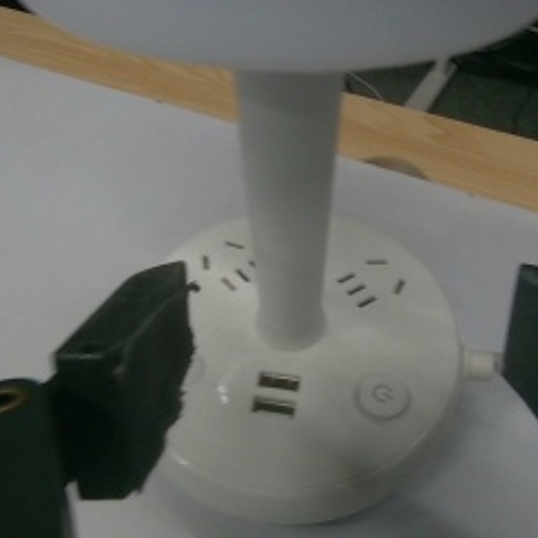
Width-wise, the round button located at (x=382, y=388) comes in at 16mm.
The actual distance between the round button located at (x=382, y=388) and the white stem located at (x=288, y=101) is close to 95mm.
Relative to the camera, the white stem located at (x=288, y=101) sits at a depth of 99mm.
